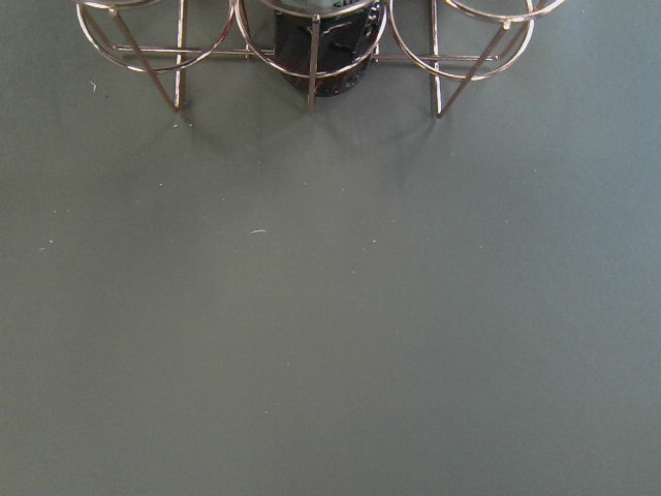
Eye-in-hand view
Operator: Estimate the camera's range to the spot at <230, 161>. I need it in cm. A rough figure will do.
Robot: 33 cm.
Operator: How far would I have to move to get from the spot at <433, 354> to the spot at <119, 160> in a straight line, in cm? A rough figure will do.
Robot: 25 cm.
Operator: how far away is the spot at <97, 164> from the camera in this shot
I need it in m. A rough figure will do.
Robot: 0.32 m.
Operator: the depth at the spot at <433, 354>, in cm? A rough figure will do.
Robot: 32 cm.
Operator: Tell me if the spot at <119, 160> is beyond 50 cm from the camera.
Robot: Nope.
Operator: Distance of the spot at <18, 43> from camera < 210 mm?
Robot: Nope.
